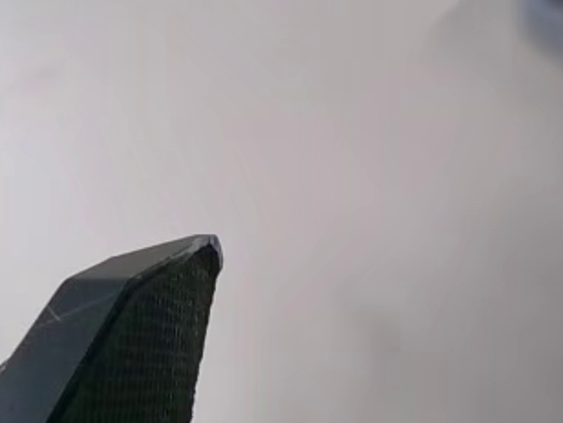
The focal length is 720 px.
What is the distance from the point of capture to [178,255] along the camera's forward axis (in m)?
0.09

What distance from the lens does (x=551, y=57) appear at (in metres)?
0.23

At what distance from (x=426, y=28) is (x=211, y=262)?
16.4cm

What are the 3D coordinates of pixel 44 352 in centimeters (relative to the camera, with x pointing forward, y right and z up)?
(6.9, -2.1, -1.3)

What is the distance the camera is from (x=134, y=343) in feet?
0.25

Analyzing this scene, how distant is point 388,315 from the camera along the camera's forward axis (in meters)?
0.17

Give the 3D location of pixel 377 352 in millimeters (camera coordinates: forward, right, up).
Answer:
(169, 23, -33)

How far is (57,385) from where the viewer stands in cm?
6.6

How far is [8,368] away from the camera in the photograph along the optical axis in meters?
0.07

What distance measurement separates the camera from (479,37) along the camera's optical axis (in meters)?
0.23

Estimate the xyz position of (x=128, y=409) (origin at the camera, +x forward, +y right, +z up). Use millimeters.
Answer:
(74, -15, -19)

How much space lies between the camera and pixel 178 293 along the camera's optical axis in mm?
90

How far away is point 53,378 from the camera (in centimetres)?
6.6
